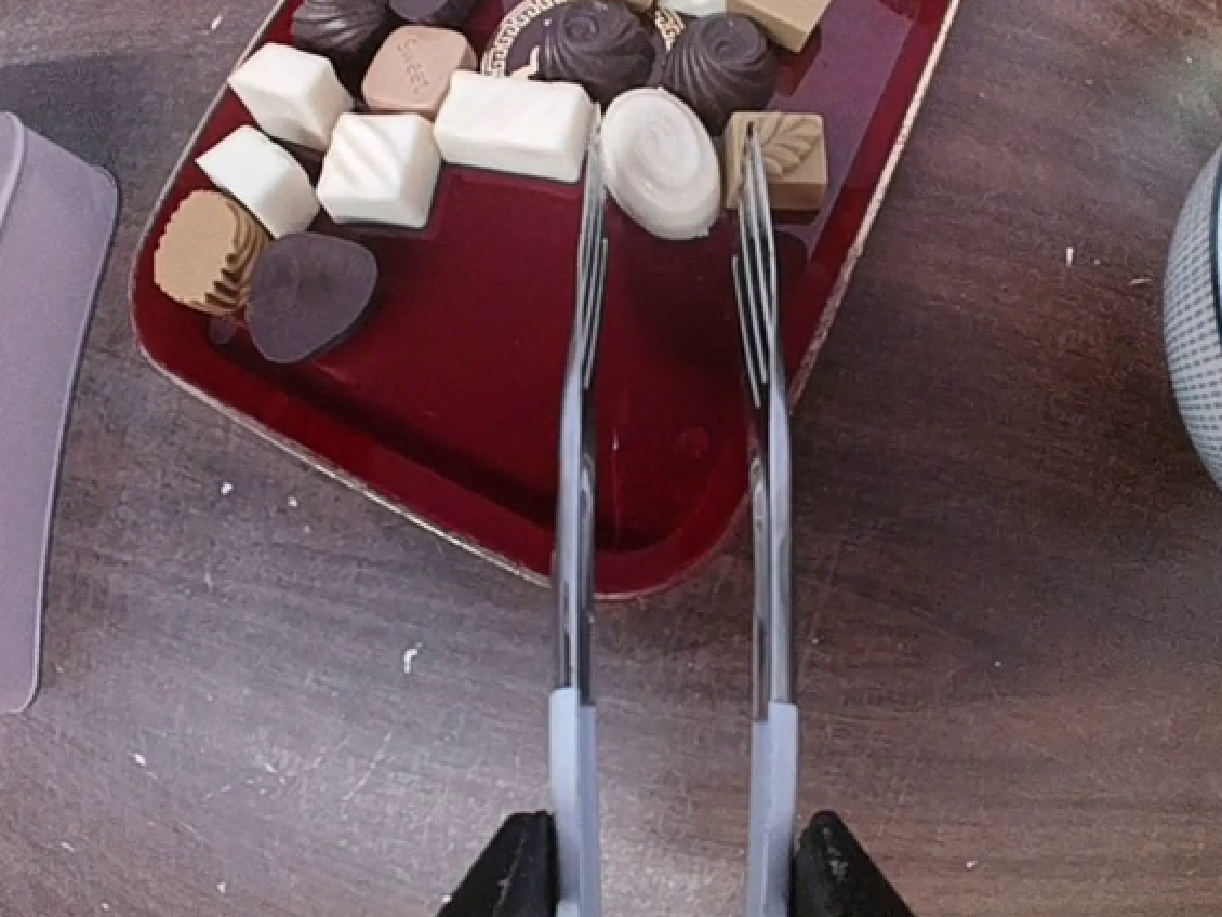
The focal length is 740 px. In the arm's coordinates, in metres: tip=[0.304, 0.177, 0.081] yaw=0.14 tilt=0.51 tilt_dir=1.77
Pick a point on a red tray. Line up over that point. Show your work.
Red tray: pixel (431, 414)
Where the gripper would land: (682, 713)
Error right in the picture: about -0.058 m
Error up in the picture: about 0.072 m
Picture right, in the arm's axes = (cos(yaw), sin(yaw)) = (cos(0.14), sin(0.14)) = (0.990, 0.140)
Picture up, in the arm's axes = (-sin(yaw), cos(yaw)) = (-0.140, 0.990)
Move = error right * picture right + error up * picture up = -0.058 * (0.990, 0.140) + 0.072 * (-0.140, 0.990) = (-0.068, 0.063) m
Target = tip + move = (0.304, 0.177) + (-0.068, 0.063) = (0.236, 0.240) m
Distance to move = sqrt((-0.068)^2 + 0.063^2) = 0.093 m
Lined up to begin with (within 0.02 m)? 0.093 >= 0.02, so no
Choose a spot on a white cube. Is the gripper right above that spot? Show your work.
White cube: pixel (379, 176)
Where the gripper would land: (682, 713)
Error right in the picture: about -0.067 m
Error up in the picture: about 0.126 m
Picture right, in the arm's axes = (cos(yaw), sin(yaw)) = (cos(0.14), sin(0.14)) = (0.990, 0.140)
Picture up, in the arm's axes = (-sin(yaw), cos(yaw)) = (-0.140, 0.990)
Move = error right * picture right + error up * picture up = -0.067 * (0.990, 0.140) + 0.126 * (-0.140, 0.990) = (-0.084, 0.115) m
Target = tip + move = (0.304, 0.177) + (-0.084, 0.115) = (0.220, 0.292) m
Distance to move = sqrt((-0.084)^2 + 0.115^2) = 0.142 m
Lined up (within 0.02 m)? 0.142 >= 0.02, so no
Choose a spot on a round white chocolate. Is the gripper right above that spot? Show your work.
Round white chocolate: pixel (662, 176)
Where the gripper would land: (682, 713)
Error right in the picture: about -0.001 m
Error up in the picture: about 0.122 m
Picture right, in the arm's axes = (cos(yaw), sin(yaw)) = (cos(0.14), sin(0.14)) = (0.990, 0.140)
Picture up, in the arm's axes = (-sin(yaw), cos(yaw)) = (-0.140, 0.990)
Move = error right * picture right + error up * picture up = -0.001 * (0.990, 0.140) + 0.122 * (-0.140, 0.990) = (-0.018, 0.121) m
Target = tip + move = (0.304, 0.177) + (-0.018, 0.121) = (0.286, 0.298) m
Distance to move = sqrt((-0.018)^2 + 0.121^2) = 0.122 m
Lined up (within 0.02 m)? 0.122 >= 0.02, so no
